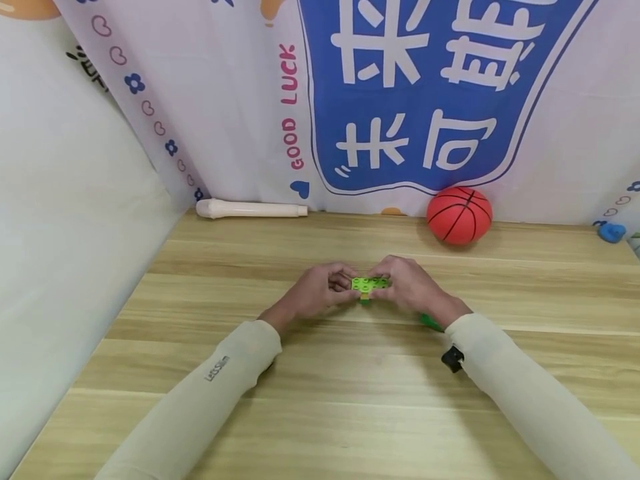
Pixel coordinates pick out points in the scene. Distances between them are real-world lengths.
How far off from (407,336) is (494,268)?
0.772 feet

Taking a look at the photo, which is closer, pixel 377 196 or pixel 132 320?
pixel 132 320

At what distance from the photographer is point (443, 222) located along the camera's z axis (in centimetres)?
59.6

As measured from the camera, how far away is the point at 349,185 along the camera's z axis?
0.665 m

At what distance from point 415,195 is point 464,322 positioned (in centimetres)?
35.8

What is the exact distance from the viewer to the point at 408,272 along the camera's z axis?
0.468 metres

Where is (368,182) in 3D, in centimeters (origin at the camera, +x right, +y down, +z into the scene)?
(9.9, -13.3, 65.2)

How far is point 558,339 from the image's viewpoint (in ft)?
1.638

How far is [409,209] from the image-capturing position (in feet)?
2.348

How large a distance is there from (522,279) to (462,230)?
0.160 metres

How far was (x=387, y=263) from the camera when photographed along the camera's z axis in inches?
19.67

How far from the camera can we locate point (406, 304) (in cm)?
45.6

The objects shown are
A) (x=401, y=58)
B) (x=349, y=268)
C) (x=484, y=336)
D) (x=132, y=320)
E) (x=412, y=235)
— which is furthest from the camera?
(x=412, y=235)

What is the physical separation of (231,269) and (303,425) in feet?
1.108

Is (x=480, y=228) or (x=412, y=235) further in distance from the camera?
(x=412, y=235)

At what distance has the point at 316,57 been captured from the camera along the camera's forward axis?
460 millimetres

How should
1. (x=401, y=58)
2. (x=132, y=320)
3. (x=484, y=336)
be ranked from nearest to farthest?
(x=484, y=336) < (x=401, y=58) < (x=132, y=320)

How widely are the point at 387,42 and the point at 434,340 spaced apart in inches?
19.78

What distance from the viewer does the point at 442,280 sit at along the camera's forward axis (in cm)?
58.6

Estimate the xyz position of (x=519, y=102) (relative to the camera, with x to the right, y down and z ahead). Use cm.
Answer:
(32.2, -25.1, 47.9)

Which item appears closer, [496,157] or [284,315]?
[284,315]

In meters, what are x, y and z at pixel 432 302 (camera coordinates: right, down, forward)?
(0.156, 0.097, 0.429)

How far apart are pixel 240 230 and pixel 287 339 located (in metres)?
0.301
